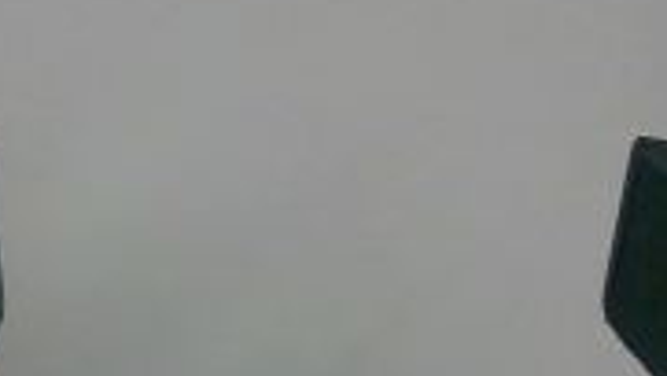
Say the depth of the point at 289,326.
22.9cm.

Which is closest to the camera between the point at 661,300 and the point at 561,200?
The point at 661,300.

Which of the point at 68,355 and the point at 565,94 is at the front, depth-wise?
The point at 68,355.

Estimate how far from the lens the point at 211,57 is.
29.1cm.

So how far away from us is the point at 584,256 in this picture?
26.6cm.

